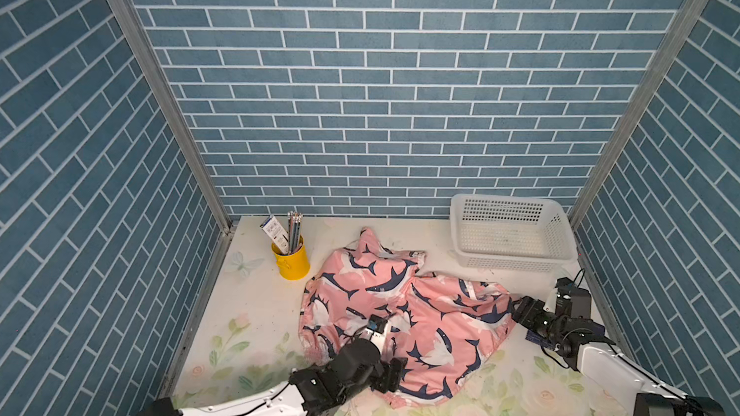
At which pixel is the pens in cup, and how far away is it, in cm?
(294, 219), 99.8 cm
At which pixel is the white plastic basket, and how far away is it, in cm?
(498, 233), 121.4 cm
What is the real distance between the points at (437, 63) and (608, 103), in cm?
47.4
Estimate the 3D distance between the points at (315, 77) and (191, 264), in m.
0.632
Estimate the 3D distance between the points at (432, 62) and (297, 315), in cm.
73.0
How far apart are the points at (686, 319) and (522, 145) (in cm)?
58.5
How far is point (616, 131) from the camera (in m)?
1.001
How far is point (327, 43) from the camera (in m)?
0.837
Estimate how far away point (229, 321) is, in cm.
99.6
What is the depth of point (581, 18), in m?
0.798
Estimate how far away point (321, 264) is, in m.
1.107
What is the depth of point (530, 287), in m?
1.062
